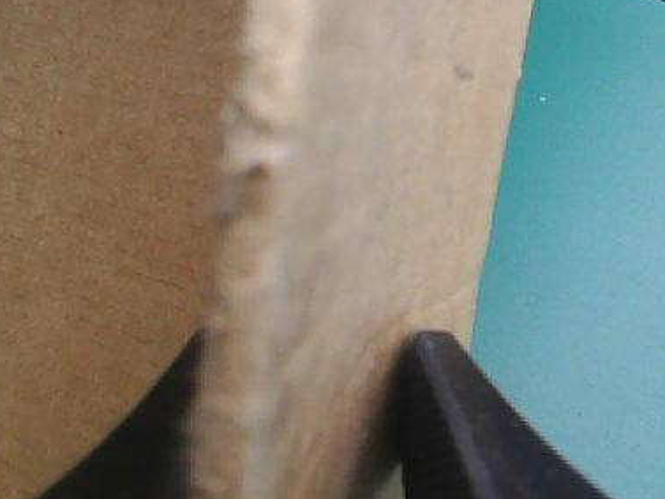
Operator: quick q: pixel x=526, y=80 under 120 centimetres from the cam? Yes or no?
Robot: Yes
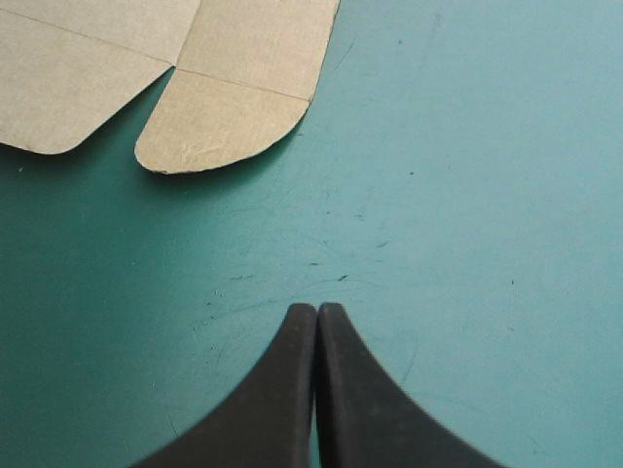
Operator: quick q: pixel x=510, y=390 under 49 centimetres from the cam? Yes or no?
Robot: Yes
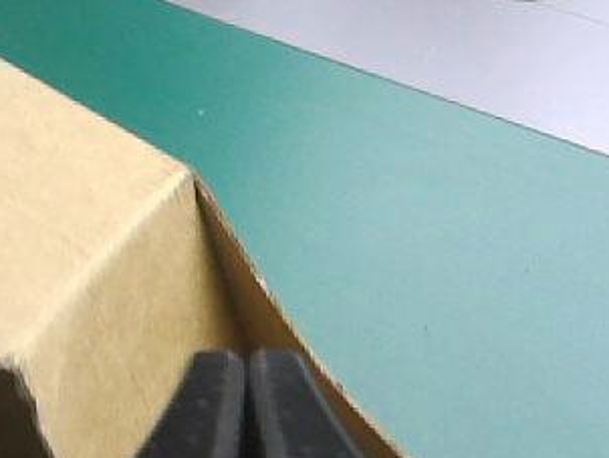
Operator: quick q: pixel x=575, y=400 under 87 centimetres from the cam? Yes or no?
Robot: Yes
